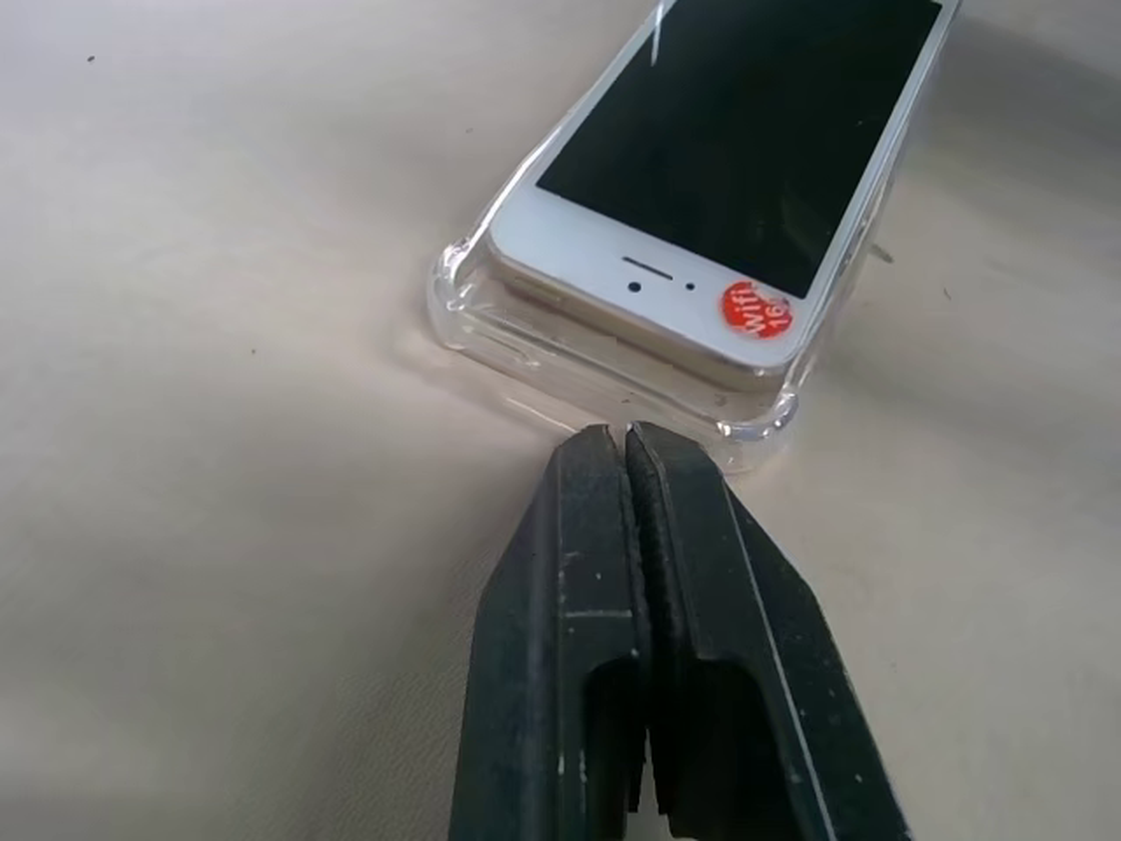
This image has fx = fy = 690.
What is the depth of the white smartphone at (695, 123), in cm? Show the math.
Physical size ≈ 5.3 cm
Endpoints: (597, 84), (879, 197)
Size in the image = √((879 - 597)² + (197 - 84)²) = 304 px
Depth = focal length · physical size / size in the image = 690 · 5.3 / 304 = 12.0 cm
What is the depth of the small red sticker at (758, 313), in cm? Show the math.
Physical size ≈ 1.0 cm
Endpoints: (724, 296), (787, 327)
Size in the image = √((787 - 724)² + (327 - 296)²) = 70 px
Depth = focal length · physical size / size in the image = 690 · 1.0 / 70 = 9.9 cm
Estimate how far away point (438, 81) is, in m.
0.137
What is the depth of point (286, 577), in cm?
9.0
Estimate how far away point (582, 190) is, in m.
0.112
